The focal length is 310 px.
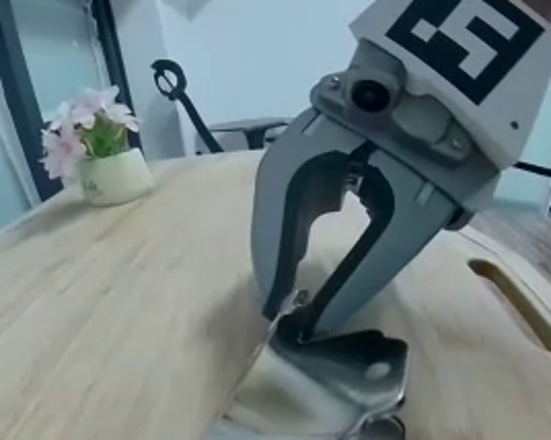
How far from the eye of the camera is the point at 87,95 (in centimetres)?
40.1

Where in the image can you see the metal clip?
(309,395)

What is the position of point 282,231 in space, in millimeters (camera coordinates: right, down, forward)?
(4, 6, 166)

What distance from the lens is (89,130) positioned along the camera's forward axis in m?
0.399

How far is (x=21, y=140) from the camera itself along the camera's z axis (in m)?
0.870

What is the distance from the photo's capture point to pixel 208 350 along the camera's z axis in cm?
15.9

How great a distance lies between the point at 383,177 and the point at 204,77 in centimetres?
250.4

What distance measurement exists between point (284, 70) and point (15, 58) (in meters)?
1.857

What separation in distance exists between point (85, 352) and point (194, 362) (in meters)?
0.073

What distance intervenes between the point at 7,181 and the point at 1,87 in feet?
1.081

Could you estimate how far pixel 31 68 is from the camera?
988 mm

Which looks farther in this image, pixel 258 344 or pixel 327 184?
pixel 327 184

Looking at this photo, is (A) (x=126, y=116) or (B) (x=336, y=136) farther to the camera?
(A) (x=126, y=116)

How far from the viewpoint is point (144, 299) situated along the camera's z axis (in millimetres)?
207

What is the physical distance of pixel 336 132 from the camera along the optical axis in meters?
0.174

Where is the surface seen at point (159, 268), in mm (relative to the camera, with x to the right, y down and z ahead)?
(-98, 38, 253)

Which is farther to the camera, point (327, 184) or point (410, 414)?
point (327, 184)

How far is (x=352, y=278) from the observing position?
0.155m
